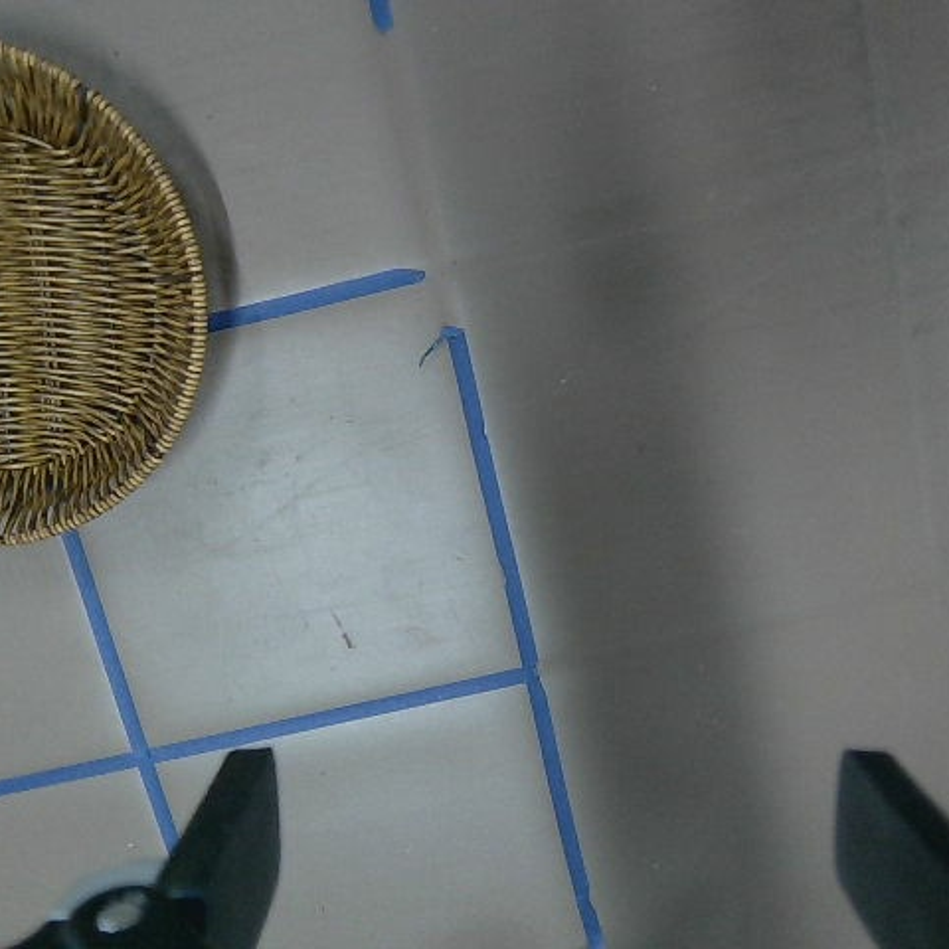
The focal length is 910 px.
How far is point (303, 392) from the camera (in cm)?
49.5
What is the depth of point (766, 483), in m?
0.51
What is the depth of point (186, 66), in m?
0.46
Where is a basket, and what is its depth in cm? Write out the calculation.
Pixel: (44, 259)
Edge pixels: (16, 48), (16, 542)
Span in pixels = 542 - 48 = 494 px
Actual span ≈ 24.1 cm
Depth = focal length * actual span / span in pixels = 910 * 24.1 / 494 = 44.4 cm
